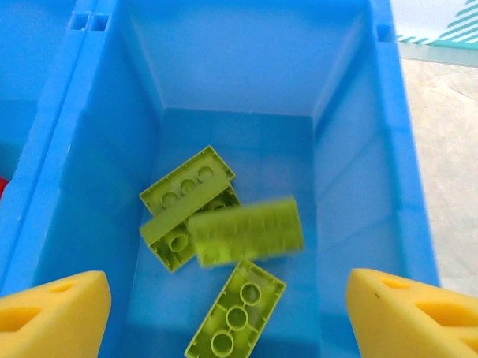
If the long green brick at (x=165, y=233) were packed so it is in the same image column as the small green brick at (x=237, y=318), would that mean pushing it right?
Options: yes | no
yes
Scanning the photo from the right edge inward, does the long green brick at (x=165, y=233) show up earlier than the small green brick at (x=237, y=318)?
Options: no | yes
no
